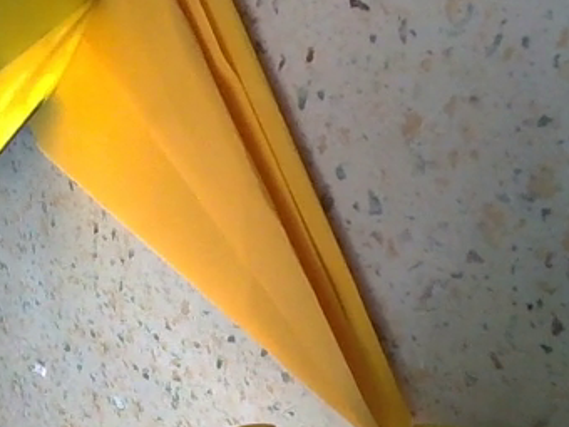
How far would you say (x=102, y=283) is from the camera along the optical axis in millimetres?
172

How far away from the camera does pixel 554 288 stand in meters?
0.077

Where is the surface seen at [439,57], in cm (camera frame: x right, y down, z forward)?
(2.0, -2.0, 8.4)

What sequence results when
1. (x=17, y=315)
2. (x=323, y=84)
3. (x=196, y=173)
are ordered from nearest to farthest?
(x=323, y=84), (x=196, y=173), (x=17, y=315)

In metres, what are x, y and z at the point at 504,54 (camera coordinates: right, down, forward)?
(0.026, -0.019, 0.077)

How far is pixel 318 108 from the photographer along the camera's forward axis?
0.334 ft

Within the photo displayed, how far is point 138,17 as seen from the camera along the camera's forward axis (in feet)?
0.429

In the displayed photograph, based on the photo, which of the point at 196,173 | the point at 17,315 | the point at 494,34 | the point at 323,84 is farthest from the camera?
the point at 17,315

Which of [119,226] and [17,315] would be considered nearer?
[119,226]

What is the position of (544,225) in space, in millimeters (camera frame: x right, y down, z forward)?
(31, 1, 77)

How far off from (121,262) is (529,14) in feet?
0.381

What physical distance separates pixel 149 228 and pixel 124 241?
1.5cm

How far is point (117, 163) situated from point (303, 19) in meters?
0.067

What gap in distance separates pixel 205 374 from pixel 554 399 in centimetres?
8.1

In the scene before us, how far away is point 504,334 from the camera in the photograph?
0.084m

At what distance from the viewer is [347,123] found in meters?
0.098

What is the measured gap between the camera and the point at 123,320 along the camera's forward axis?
0.167m

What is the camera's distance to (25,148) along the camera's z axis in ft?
0.632

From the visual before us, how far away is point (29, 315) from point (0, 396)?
6.1 centimetres

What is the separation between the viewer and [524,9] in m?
0.074

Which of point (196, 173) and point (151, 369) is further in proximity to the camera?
point (151, 369)

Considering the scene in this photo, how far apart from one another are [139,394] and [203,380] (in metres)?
0.032

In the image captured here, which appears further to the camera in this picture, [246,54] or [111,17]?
[111,17]
